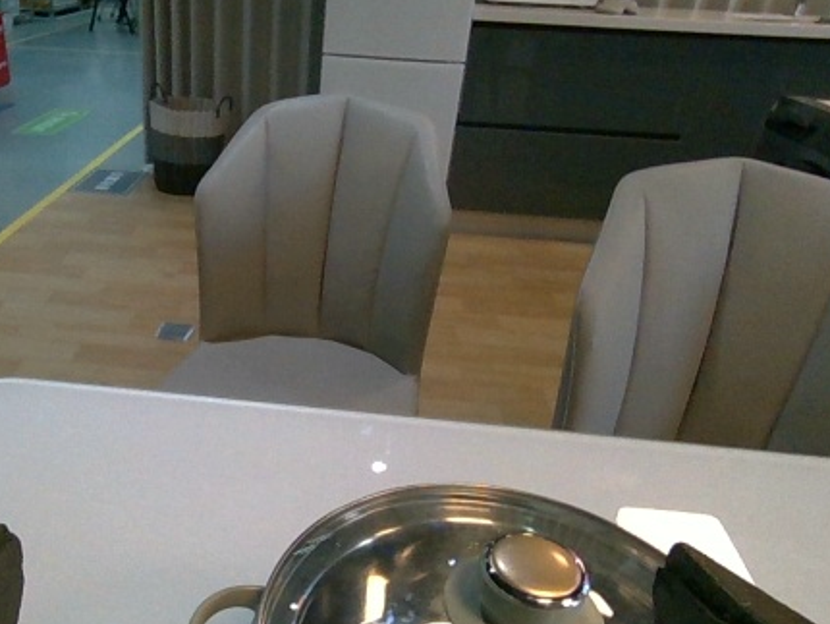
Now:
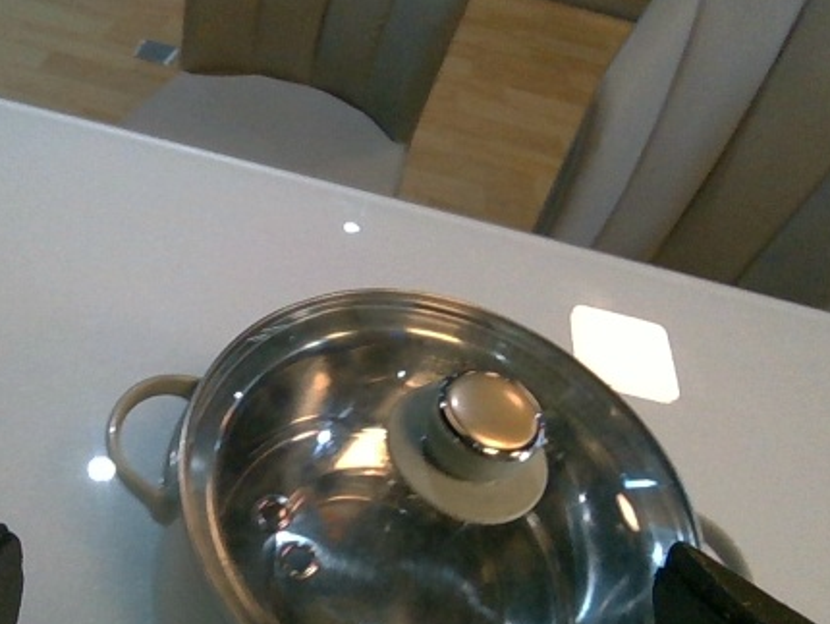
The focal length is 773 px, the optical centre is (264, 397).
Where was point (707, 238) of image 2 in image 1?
[719, 415]
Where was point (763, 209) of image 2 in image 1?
[763, 380]
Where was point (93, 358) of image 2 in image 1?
[156, 596]
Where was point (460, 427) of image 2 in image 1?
[510, 584]
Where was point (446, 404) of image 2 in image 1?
[494, 568]
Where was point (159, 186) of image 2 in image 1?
[198, 436]
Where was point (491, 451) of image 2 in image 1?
[544, 601]
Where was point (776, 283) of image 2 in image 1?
[801, 446]
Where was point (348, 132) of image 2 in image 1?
[360, 372]
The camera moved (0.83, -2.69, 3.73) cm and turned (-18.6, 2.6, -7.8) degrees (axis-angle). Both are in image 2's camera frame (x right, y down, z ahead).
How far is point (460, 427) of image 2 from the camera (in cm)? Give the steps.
In image 1: (510, 584)
Lens distortion: small
With the camera's turn undone = (510, 584) rotated by (18.6, -2.6, 7.8) degrees = (455, 357)
Shift in y = 357 - 427 = -70 px
Pixels from centre = 357 - 397 = -40 px
Depth = (focal length × move down - pixels from centre × move ahead) / shift = (773 × (-2.69) - (-40) × 3.73) / (-70) = (-2079.37 - (-149.2)) / (-70) = -1930.17 / (-70) = 27.6 cm
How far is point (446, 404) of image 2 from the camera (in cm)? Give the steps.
In image 1: (494, 568)
Lens distortion: small
With the camera's turn undone = (494, 568) rotated by (18.6, -2.6, 7.8) degrees = (444, 340)
Shift in y = 340 - 404 = -64 px
Pixels from centre = 340 - 397 = -57 px
Depth = (focal length × move down - pixels from centre × move ahead) / shift = (773 × (-2.69) - (-57) × 3.73) / (-64) = (-2079.37 - (-212.61)) / (-64) = -1866.76 / (-64) = 29.2 cm
